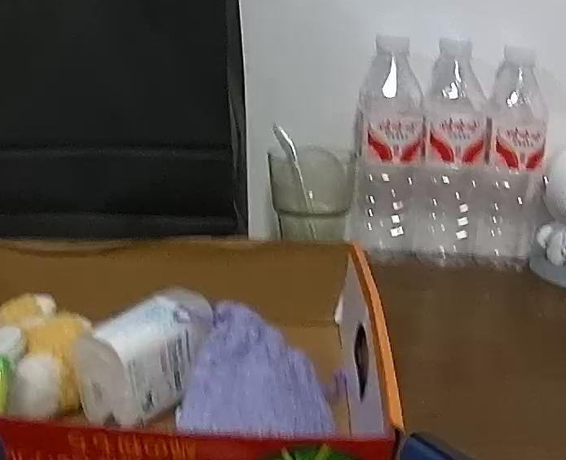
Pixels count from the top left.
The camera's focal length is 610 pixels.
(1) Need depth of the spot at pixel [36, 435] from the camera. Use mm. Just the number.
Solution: 242
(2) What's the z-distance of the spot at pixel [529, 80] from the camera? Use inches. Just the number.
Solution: 21.2
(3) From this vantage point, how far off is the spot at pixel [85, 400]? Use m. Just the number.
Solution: 0.334
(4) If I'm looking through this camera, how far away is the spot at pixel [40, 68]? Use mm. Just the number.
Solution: 501
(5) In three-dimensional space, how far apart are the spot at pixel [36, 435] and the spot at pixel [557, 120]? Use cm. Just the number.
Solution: 56.5
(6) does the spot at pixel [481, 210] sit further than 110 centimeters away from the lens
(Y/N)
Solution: N
